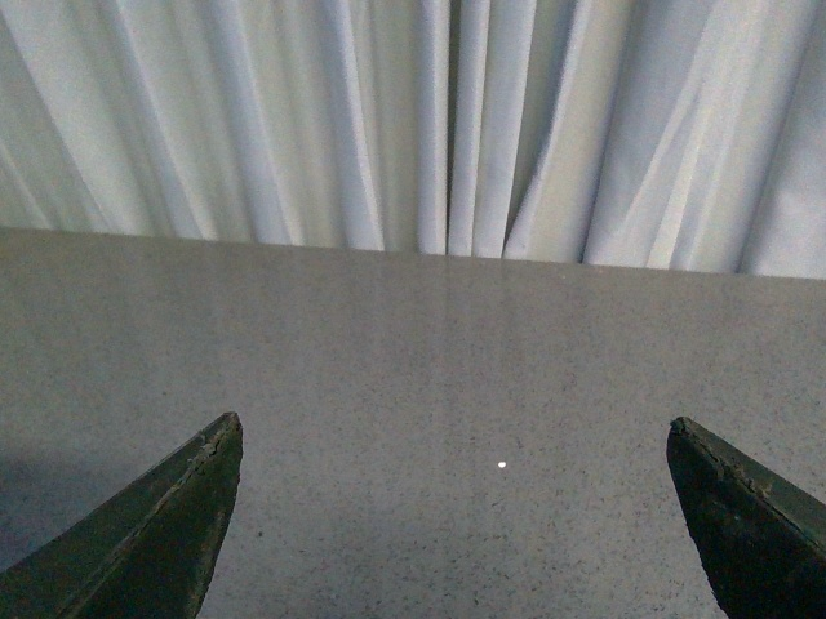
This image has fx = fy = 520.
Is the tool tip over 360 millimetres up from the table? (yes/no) no
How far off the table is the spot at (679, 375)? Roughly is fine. 0 millimetres
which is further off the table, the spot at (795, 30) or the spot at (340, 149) the spot at (795, 30)
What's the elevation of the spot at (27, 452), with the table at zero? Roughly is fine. 0 millimetres
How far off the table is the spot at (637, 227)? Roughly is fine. 63 millimetres
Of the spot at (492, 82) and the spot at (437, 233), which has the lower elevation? the spot at (437, 233)
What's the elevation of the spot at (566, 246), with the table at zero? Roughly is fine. 19 millimetres
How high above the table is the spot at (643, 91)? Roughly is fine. 210 millimetres
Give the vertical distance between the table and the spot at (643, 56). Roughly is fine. 241 millimetres
